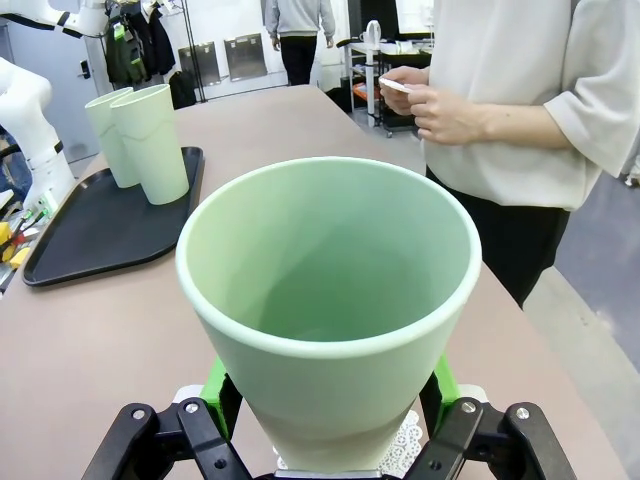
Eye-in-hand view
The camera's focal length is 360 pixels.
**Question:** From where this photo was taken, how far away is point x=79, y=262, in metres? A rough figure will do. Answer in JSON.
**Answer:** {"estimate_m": 0.40}

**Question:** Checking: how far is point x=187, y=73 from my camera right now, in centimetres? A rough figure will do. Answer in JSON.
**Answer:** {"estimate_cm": 349}

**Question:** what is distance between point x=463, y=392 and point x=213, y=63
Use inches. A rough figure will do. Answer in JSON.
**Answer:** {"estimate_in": 169}

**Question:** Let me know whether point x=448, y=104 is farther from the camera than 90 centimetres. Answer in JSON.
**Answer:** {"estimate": false}

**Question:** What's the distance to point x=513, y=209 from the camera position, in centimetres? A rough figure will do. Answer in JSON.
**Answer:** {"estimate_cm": 51}

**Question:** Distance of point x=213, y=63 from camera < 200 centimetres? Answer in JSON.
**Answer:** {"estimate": false}

